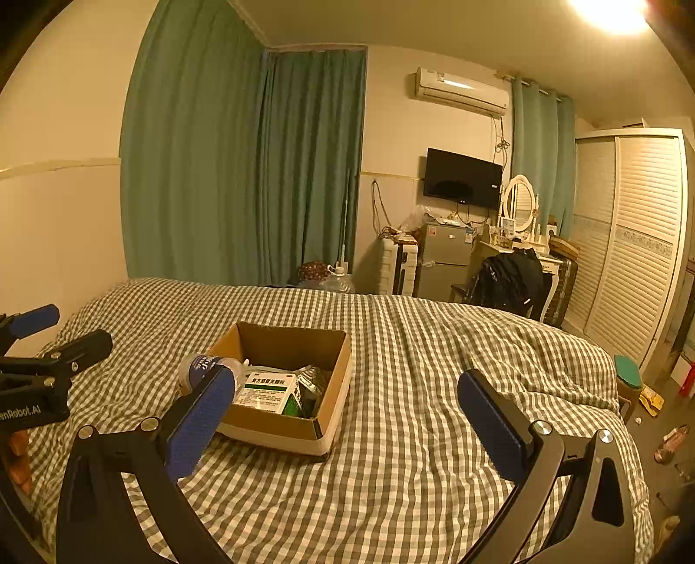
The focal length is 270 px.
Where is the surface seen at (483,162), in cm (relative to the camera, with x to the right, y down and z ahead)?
(123.0, -116.8, 201.1)

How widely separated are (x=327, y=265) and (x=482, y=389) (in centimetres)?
249.8

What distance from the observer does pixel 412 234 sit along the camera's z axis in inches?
86.71

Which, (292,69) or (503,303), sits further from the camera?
(292,69)

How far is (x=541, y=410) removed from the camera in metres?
0.371

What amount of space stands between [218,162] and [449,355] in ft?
5.904

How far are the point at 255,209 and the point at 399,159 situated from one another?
1395 millimetres

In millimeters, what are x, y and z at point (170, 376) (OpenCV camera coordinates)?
(-384, 185, 464)

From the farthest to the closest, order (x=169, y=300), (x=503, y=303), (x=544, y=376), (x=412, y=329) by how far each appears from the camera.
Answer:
(x=503, y=303)
(x=169, y=300)
(x=412, y=329)
(x=544, y=376)

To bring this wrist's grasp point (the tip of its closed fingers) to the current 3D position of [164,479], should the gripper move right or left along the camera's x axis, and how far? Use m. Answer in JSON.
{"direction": "left", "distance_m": 0.047}

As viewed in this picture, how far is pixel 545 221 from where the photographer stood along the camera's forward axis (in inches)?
81.89

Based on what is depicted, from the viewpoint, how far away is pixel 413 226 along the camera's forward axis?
2308mm

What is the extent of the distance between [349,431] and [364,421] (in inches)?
1.16

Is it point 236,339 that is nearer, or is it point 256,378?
point 256,378

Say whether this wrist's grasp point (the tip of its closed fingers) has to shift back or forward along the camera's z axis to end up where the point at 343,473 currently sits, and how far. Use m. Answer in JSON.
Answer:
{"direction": "forward", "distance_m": 0.169}

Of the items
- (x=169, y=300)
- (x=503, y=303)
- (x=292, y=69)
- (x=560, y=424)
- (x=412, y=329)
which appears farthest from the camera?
(x=292, y=69)

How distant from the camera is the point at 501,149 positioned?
6.547 ft

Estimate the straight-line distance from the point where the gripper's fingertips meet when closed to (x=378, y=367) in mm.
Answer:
389

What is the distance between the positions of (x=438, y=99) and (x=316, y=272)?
199.9 centimetres

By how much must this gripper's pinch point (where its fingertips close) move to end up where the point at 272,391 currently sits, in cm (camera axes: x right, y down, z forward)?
(-10.4, 10.0, 20.7)

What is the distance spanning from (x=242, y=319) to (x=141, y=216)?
0.820 meters

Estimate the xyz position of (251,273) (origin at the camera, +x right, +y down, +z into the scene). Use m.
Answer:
(-0.907, -0.169, 2.407)

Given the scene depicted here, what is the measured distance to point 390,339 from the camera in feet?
1.922

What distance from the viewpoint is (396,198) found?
2.256 metres

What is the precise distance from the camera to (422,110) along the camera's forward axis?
6.418 feet

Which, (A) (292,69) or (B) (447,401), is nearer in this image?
(B) (447,401)

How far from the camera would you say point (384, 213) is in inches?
91.04
